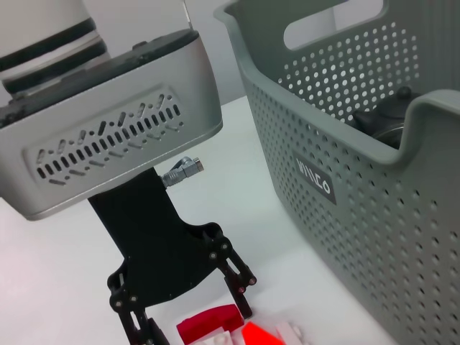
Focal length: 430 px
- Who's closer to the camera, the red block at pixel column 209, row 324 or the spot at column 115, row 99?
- The spot at column 115, row 99.
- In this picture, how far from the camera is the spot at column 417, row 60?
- 0.467 meters.
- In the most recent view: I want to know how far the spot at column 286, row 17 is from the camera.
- 0.411 meters.
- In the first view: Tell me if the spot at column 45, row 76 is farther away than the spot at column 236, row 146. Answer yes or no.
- No.
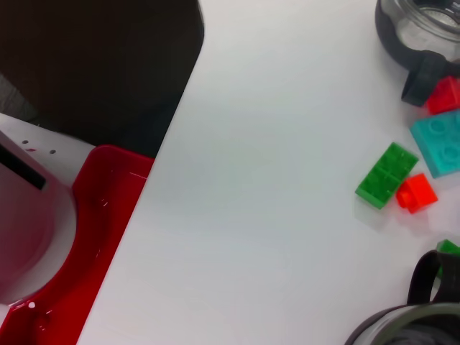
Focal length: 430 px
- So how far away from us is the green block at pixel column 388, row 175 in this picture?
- 0.227 meters.
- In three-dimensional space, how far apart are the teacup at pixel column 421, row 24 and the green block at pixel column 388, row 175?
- 0.075 meters.
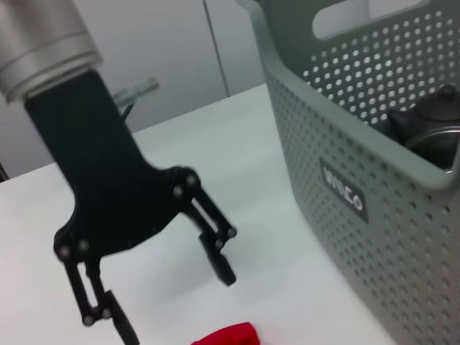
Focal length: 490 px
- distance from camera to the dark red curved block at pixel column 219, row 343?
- 0.337 meters.
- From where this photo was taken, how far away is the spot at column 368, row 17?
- 0.744 meters.
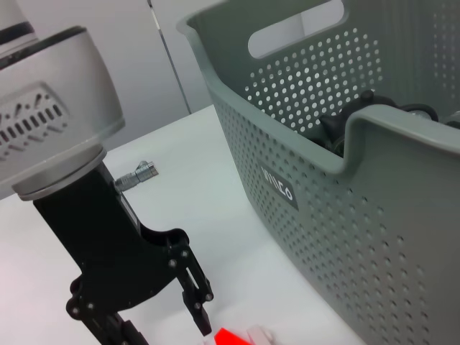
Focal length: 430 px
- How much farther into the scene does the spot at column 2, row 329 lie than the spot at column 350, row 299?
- 0.143 meters.
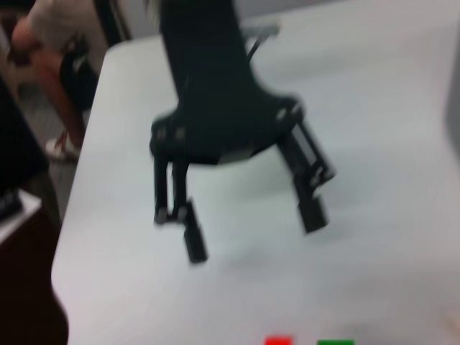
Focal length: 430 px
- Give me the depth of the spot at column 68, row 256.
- 0.353 meters.
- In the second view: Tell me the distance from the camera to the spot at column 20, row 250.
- 0.599 meters.
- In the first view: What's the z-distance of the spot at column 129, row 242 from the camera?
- 0.257 meters.
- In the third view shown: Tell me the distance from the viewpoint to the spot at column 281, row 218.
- 0.451 meters.
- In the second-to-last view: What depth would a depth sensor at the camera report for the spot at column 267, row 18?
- 0.424 meters.
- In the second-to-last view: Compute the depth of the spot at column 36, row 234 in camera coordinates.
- 0.540 meters.
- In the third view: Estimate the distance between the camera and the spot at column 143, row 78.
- 0.761 meters.
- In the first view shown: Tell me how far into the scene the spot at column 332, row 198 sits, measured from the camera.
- 0.272 meters.
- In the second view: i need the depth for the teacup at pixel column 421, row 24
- 0.214 meters.
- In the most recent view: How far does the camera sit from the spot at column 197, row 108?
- 0.238 meters.
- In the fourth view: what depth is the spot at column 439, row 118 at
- 0.479 meters.
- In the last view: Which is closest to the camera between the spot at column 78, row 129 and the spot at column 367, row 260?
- The spot at column 367, row 260.
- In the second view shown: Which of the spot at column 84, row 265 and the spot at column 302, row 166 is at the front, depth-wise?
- The spot at column 302, row 166.
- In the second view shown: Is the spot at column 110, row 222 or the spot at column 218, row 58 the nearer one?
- The spot at column 218, row 58.
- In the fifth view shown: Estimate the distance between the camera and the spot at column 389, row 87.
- 0.443 meters.
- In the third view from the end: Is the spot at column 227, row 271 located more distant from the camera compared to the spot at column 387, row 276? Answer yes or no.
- Yes.
